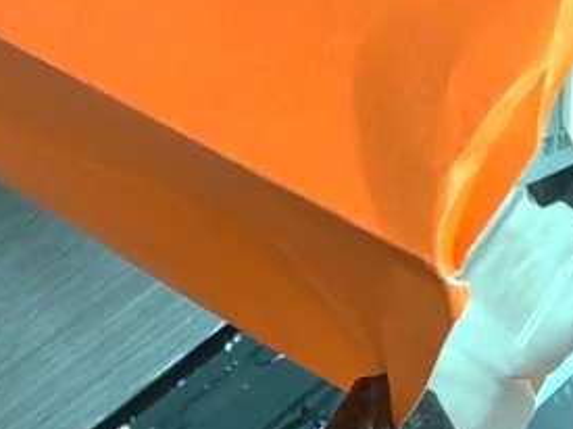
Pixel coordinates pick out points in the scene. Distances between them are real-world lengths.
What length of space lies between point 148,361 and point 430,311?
0.886 ft

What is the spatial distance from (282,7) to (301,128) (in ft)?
0.05

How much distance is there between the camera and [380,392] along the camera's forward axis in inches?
4.94

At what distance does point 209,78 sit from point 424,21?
2.5 centimetres

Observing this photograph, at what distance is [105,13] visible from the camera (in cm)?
11.0

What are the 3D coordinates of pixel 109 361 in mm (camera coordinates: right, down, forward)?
(-65, 56, 346)

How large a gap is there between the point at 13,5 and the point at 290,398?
28.0 cm

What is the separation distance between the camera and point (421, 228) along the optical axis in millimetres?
88

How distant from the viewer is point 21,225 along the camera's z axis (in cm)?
33.2

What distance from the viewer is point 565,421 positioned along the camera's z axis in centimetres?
43.6

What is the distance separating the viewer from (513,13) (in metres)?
0.09

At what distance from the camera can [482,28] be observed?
0.09 meters

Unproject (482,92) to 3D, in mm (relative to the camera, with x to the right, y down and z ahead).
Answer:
(20, -12, 89)

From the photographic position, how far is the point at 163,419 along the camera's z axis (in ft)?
1.16

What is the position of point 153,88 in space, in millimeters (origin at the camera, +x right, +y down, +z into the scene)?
(-14, -14, 105)

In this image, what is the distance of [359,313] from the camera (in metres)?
0.11
